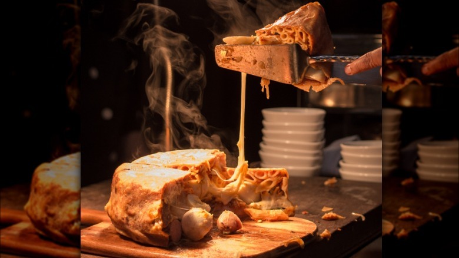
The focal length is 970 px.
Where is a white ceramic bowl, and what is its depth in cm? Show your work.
Pixel: (293, 114)
Opposite edges: (261, 113), (325, 115)
Span in the image = sqrt((325 - 261)**2 + (115 - 113)**2) = 64 px
Real span ~ 12.0 cm
Distance from the camera = focal length * real span / span in the image = 970 * 12.0 / 64 = 181.9 cm
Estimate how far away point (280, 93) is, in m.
1.662
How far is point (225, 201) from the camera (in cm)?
185.2
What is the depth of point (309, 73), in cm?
159.6
